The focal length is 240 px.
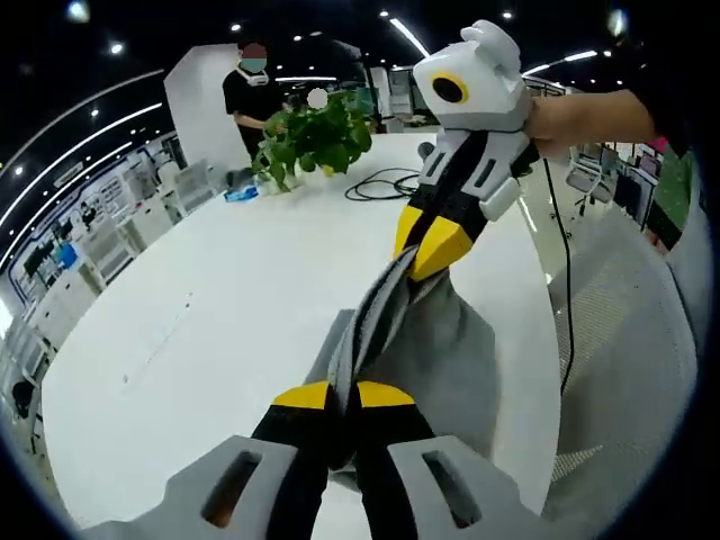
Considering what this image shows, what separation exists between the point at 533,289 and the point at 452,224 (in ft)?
0.883

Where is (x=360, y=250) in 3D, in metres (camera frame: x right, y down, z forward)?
(0.014, -0.042, 0.426)

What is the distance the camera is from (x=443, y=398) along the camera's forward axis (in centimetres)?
19.4

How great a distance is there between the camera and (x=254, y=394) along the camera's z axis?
0.237 metres

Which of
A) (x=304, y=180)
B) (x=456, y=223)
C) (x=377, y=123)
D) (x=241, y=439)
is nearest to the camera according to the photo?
(x=241, y=439)

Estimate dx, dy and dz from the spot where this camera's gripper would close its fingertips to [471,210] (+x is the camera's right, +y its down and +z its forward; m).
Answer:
(0.077, -0.090, 0.007)

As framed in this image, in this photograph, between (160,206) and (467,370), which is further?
(160,206)

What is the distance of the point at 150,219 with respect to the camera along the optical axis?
5.708 ft

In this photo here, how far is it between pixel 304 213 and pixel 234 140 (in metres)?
2.654

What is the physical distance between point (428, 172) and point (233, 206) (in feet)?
2.602

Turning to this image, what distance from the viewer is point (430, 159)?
176 mm

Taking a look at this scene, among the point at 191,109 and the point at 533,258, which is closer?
the point at 533,258

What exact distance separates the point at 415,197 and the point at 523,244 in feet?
1.127

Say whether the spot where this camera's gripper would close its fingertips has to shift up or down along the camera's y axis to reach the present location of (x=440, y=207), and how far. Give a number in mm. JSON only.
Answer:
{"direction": "up", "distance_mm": 99}

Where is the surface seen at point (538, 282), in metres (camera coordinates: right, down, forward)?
(0.296, 0.014, 0.296)

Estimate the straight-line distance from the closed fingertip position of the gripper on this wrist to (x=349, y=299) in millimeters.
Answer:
212

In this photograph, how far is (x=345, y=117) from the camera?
556 millimetres

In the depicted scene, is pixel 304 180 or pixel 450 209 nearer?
pixel 450 209

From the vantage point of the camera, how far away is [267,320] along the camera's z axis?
0.327m

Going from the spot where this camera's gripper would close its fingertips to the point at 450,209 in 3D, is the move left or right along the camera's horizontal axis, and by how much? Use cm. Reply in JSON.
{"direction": "right", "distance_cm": 6.6}

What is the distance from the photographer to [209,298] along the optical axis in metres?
0.384

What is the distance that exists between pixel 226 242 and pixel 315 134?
14.33 inches

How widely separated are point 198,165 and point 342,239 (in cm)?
260.4

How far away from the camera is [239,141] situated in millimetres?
2353

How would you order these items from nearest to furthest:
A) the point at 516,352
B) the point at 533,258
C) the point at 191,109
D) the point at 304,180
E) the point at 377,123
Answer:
the point at 516,352 → the point at 533,258 → the point at 304,180 → the point at 377,123 → the point at 191,109

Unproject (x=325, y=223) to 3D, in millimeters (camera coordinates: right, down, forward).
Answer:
(-60, -113, 525)

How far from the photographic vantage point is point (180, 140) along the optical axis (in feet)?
8.228
